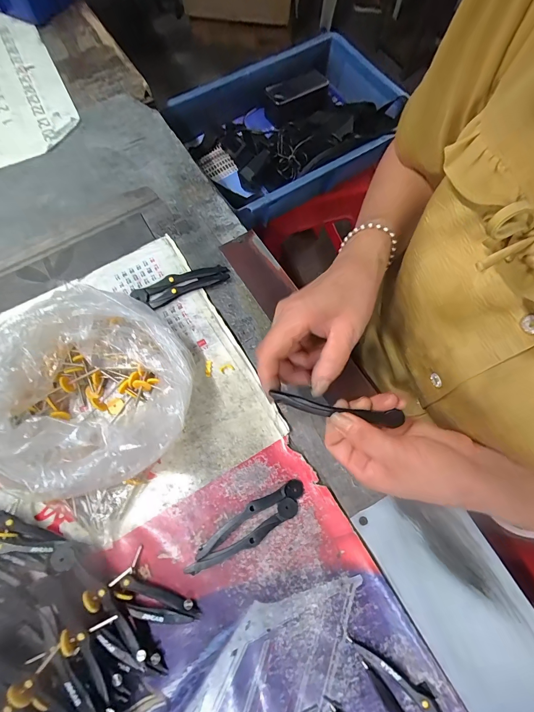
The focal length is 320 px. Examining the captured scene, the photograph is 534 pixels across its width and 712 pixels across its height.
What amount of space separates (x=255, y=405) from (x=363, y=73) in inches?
31.84

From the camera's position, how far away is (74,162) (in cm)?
43.2

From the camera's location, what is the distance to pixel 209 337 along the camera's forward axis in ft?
1.15

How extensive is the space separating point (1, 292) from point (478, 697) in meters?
0.59

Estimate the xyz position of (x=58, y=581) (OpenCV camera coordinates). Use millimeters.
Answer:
(-168, 183, 248)

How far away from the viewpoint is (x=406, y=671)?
0.25 meters

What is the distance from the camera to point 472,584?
0.27 m

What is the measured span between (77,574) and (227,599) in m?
0.13

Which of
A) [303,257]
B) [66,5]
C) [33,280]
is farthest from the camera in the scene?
[303,257]

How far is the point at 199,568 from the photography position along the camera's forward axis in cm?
27.2

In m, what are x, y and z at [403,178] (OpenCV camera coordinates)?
(0.140, -0.180, 0.338)

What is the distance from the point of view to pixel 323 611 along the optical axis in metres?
0.27

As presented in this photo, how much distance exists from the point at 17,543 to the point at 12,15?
29.63 inches

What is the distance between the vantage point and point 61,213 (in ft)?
1.33

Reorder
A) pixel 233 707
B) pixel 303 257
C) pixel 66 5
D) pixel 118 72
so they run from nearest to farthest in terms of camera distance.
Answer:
1. pixel 233 707
2. pixel 118 72
3. pixel 66 5
4. pixel 303 257

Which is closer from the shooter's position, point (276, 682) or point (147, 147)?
point (276, 682)

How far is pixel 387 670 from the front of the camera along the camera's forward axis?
24.8 centimetres

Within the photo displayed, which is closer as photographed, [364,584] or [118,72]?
[364,584]

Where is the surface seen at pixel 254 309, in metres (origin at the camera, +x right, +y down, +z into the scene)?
(-0.014, -0.052, 0.366)

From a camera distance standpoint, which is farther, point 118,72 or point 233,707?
point 118,72

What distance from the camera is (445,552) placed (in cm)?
27.6

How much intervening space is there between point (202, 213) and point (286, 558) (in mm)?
395

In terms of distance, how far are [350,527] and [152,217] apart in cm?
41.1
